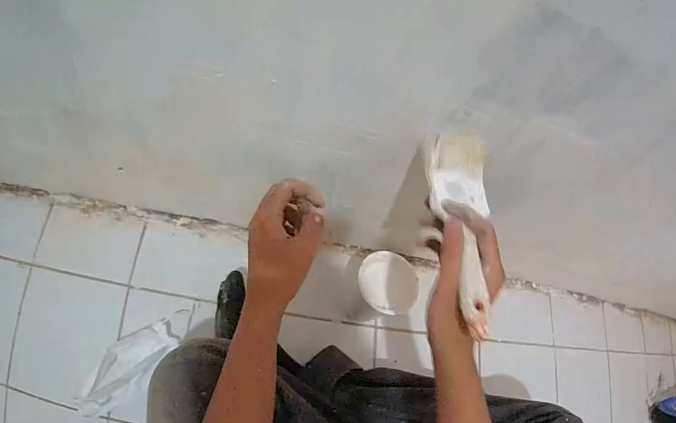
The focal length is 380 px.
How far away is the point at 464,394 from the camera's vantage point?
310 millimetres

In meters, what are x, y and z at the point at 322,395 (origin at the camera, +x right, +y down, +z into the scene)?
(-0.025, 0.231, 0.445)

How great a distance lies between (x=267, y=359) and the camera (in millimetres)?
336

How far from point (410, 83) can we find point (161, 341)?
0.463 m

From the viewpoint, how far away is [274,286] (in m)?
0.354

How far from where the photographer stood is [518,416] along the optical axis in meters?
0.412

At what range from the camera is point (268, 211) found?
371 millimetres

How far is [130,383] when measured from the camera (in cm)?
45.0

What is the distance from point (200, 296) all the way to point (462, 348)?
39.9 centimetres

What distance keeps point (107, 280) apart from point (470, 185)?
53.9 centimetres

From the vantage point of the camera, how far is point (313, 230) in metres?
0.374

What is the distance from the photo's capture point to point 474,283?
0.313 meters

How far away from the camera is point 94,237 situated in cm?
53.9

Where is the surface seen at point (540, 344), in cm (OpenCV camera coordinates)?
(40.9, 26.3, 66.2)

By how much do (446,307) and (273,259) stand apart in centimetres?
16.6

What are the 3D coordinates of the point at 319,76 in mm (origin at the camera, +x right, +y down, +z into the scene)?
(-21, -136, 368)
